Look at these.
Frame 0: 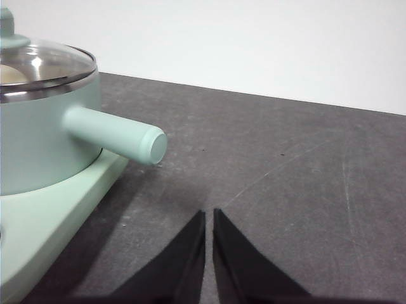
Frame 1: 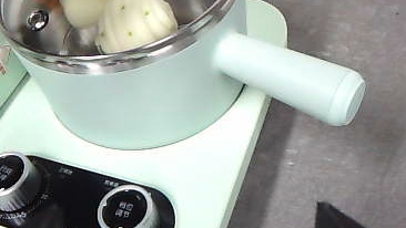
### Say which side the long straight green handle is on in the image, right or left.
Right

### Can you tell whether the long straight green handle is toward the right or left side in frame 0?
Left

